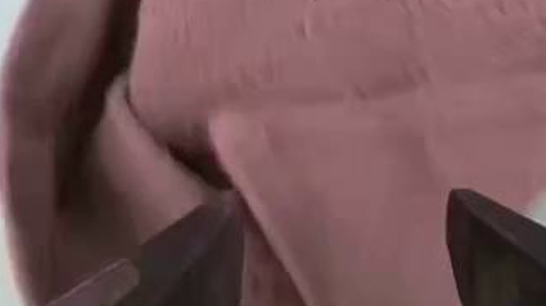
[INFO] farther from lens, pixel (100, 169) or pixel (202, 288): pixel (100, 169)
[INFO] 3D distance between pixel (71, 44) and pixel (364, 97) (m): 0.087
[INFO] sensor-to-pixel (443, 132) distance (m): 0.151
